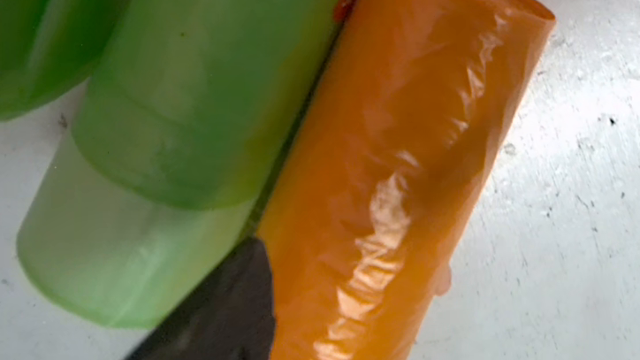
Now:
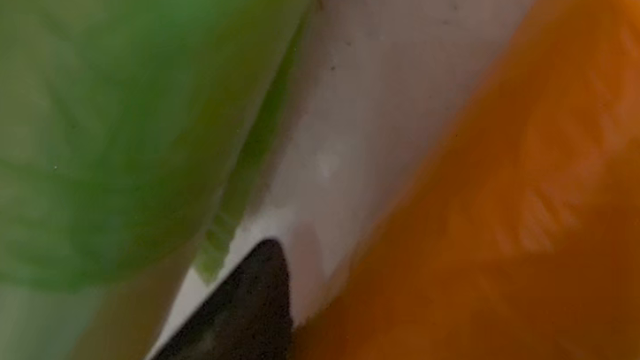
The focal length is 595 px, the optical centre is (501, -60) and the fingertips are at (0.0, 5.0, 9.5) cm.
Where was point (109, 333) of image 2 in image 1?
[207, 249]
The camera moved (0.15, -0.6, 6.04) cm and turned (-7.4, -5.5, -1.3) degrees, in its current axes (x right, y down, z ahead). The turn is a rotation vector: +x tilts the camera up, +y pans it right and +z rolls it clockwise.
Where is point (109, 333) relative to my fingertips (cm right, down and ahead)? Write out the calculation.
Match in image 1: (207, 249)
Lens distortion: small
With the camera's turn undone = (207, 249) rotated by (7.4, 5.5, 1.3) degrees = (283, 142)
Shift in y = 142 − 333 = -191 px
Pixels from centre = 142 − (-60) = 202 px
Depth = (focal length × move down − pixels from centre × move ahead) / shift = (595 × (-0.6) − 202 × 6.04) / (-191) = (-357 − 1220.08) / (-191) = -1577.08 / (-191) = 8.3 cm
Right of the camera ≈ -5.5 cm
Down from the camera ≈ 5.1 cm
Offset = (right, down, depth) − fingertips = (-5.5, 5.1, 8.3) − (0.0, 5.0, 9.5) = (-5.5, 0.1, -1.2) cm
Between the fingers? no
